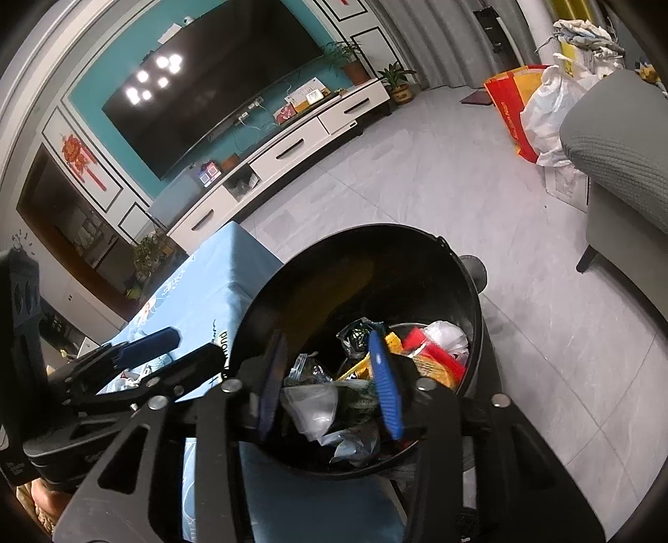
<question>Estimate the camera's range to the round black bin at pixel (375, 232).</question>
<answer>Around 24.1 cm</answer>
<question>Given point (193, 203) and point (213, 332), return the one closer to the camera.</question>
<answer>Point (213, 332)</answer>
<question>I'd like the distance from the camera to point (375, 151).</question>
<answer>Around 143.0 cm</answer>
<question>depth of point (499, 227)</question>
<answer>Around 64.0 cm</answer>
